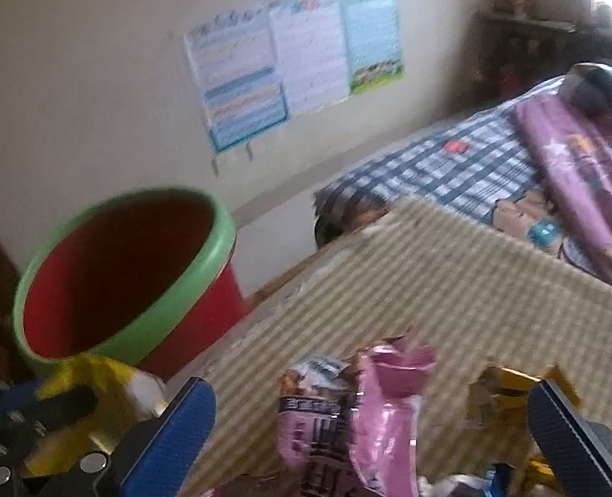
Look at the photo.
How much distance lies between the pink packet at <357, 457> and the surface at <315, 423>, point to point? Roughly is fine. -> 3 cm
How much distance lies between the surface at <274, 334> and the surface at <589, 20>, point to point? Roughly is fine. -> 273 cm
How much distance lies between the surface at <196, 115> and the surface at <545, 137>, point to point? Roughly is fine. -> 130 cm
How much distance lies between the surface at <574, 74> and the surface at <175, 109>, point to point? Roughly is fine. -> 158 cm
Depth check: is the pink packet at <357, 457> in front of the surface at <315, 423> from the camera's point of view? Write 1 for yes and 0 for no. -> 1
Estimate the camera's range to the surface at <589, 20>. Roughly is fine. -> 166 cm
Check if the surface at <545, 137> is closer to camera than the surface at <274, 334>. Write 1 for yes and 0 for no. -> 0
